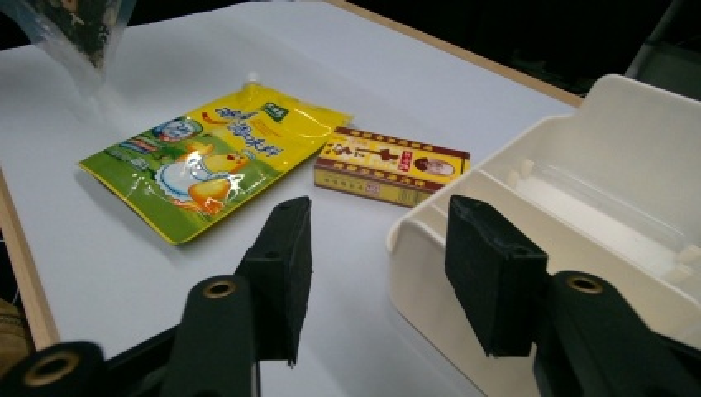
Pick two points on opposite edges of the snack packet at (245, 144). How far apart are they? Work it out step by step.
Real size ≈ 19.5 cm
Endpoints: (128, 204), (320, 107)
Size in the image = √((320 - 128)² + (204 - 107)²) = 215 px
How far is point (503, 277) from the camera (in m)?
0.071
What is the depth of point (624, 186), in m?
0.289
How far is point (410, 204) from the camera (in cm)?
28.6
